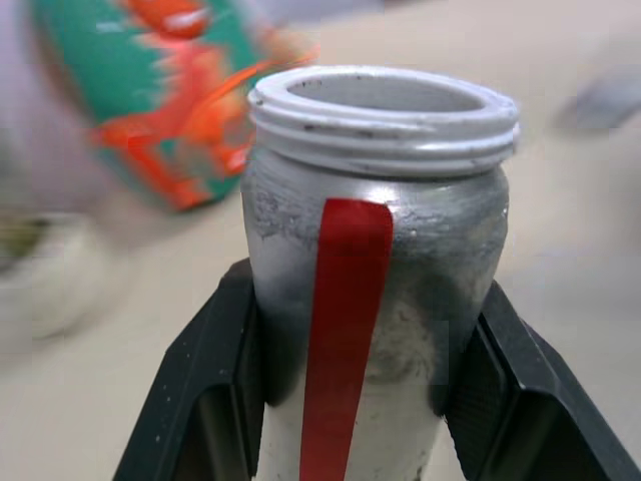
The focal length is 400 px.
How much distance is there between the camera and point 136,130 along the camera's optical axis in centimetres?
37.1

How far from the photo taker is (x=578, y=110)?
374 mm

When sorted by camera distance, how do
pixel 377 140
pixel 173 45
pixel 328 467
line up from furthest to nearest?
1. pixel 173 45
2. pixel 328 467
3. pixel 377 140

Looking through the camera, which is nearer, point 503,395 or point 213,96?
point 503,395

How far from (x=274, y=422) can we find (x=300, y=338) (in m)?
0.025

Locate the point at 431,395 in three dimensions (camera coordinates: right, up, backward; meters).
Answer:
(0.020, -0.027, -0.070)

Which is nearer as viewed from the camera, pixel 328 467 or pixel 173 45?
pixel 328 467

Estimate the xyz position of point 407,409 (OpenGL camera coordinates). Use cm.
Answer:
(1.5, -2.9, -6.9)

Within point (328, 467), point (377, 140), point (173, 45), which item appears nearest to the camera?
point (377, 140)

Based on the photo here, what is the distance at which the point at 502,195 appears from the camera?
0.204 feet

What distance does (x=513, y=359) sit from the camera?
61 millimetres

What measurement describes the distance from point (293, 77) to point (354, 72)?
0.013 m

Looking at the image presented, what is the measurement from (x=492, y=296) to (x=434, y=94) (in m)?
0.039

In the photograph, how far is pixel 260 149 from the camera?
0.205 ft

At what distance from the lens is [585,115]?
36.5 cm

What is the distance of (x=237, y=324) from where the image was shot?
6.6 cm

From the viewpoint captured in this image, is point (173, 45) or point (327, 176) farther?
point (173, 45)

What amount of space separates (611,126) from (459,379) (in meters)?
0.375

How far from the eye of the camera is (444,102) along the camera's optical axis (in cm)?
7.4

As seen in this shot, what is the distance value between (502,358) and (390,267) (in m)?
0.025

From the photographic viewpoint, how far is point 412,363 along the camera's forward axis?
0.207 ft

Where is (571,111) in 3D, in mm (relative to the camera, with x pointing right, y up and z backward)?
(243, 126, -378)

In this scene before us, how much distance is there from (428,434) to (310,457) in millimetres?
24
